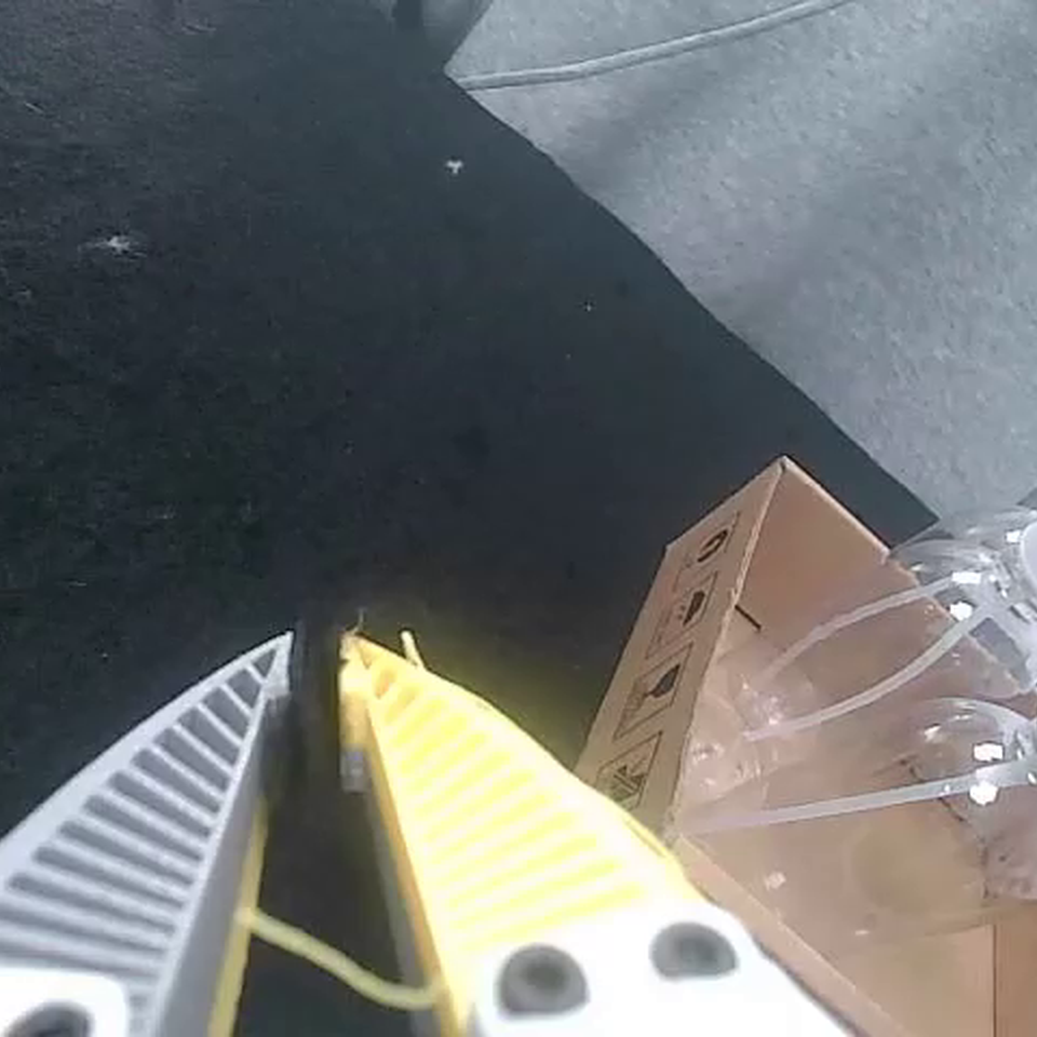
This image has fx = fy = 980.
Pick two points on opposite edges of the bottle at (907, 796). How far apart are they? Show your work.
Actual span ≈ 5.4 cm
Endpoints: (889, 706), (934, 932)
Span in pixels = √((934 - 889)² + (932 - 706)²) = 230 px
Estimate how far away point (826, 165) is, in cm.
45.1
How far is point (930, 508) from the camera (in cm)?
49.5
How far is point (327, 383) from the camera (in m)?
0.285
